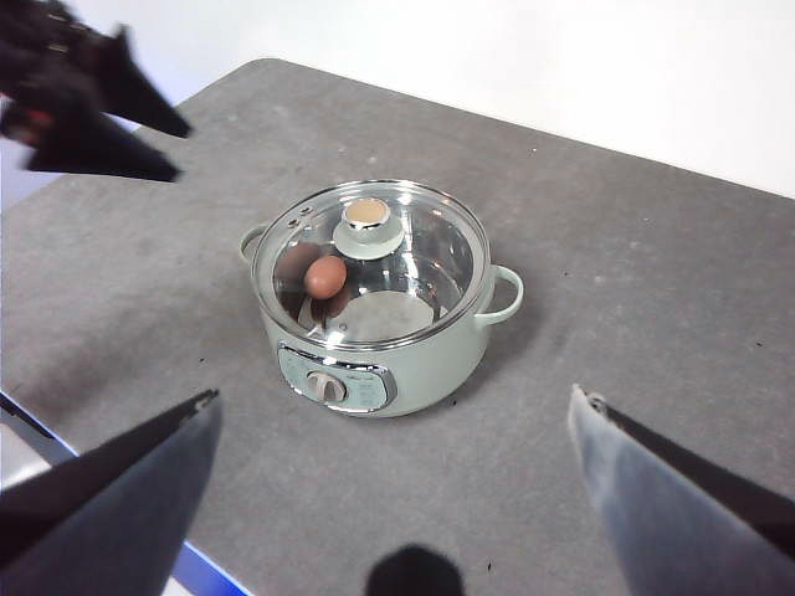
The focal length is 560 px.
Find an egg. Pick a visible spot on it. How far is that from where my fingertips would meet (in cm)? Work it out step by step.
Where the fingertips would meet: at (406, 404), depth ~ 13.4 cm
Egg: at (326, 275), depth ~ 61.7 cm
Forward = object depth - fingertip depth = 61.7 - 13.4 = 48.3 cm
Right of the fingertips ~ -9.0 cm
Down from the fingertips ~ -5.0 cm
Total distance = sqrt(forward**2 + right**2 + down**2) = sqrt(48.3**2 + (-9.0)**2 + (-5.0)**2) = 49.4 cm
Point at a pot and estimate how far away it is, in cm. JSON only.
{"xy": [374, 354], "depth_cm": 48.9}
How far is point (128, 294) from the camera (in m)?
0.727
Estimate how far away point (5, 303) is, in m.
0.729
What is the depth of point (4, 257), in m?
0.785
